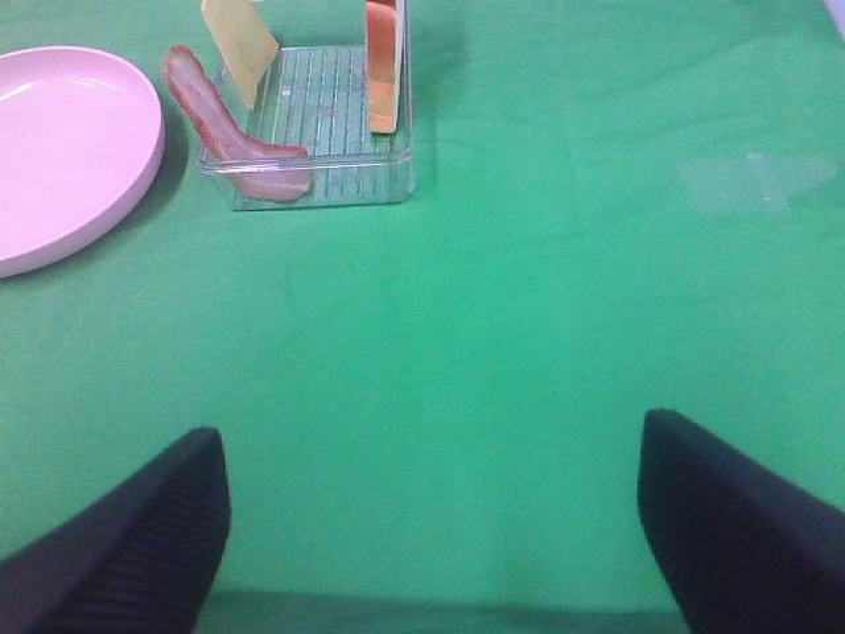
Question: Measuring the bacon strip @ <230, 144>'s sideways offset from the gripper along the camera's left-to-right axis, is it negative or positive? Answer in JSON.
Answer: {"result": "negative"}

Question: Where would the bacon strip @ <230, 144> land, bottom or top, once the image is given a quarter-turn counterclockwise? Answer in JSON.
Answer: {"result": "bottom"}

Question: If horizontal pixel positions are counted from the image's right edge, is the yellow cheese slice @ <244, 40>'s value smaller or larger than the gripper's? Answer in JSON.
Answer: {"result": "larger"}

